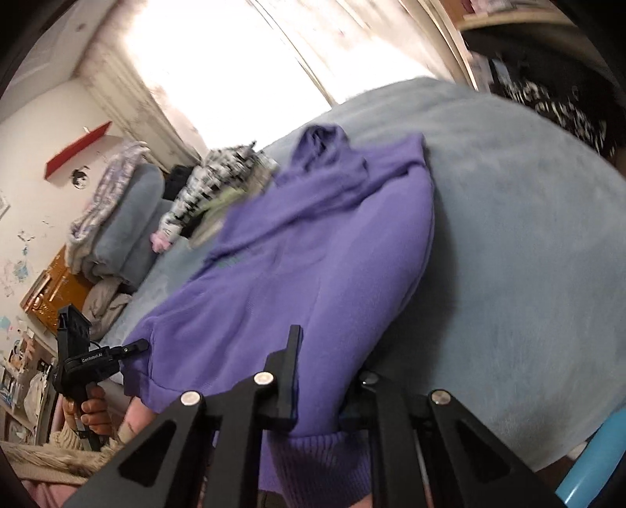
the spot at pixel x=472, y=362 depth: 0.138 metres.
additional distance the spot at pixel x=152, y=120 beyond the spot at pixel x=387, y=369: 1.078 metres.
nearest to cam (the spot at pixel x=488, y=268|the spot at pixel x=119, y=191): The spot at pixel x=488, y=268.
